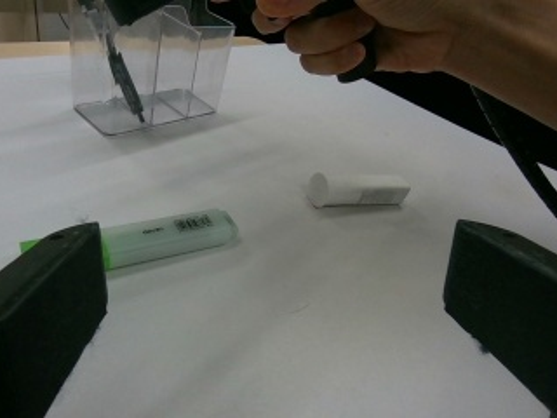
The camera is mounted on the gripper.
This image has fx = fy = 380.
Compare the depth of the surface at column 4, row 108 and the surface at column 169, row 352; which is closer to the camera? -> the surface at column 169, row 352
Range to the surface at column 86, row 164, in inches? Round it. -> 10 in
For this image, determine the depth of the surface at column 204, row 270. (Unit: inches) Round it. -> 9 in
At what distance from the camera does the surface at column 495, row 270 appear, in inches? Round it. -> 3 in
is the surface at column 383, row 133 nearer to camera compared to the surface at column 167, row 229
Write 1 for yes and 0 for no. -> 0
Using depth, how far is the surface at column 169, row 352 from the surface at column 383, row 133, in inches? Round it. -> 15 in
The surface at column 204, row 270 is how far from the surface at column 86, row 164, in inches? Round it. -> 5 in
